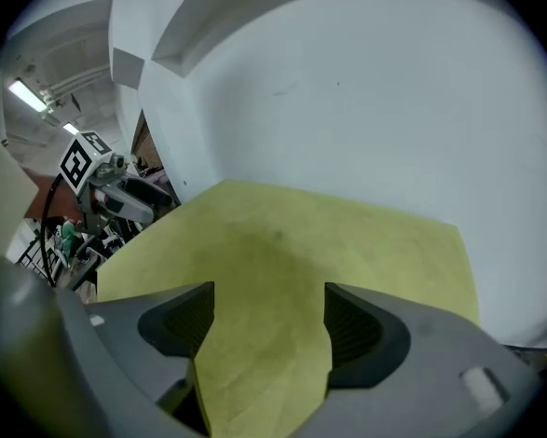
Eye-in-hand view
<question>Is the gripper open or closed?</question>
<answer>The gripper is open.</answer>
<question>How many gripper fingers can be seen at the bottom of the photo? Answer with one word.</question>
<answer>Two</answer>
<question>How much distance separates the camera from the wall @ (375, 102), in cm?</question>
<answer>21.9 centimeters</answer>
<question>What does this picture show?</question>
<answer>A gripper is held over a bare yellow-green surface beside a plain pale wall, with a cube-shaped marker and a cluttered room visible on the left.</answer>
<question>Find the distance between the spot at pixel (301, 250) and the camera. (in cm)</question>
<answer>24.6 centimeters</answer>
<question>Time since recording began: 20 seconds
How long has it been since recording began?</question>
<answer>It has been 20 seconds since recording began.</answer>
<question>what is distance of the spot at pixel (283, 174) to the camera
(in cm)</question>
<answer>50.8 centimeters</answer>
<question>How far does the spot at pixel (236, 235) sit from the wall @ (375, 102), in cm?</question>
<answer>43.9 centimeters</answer>
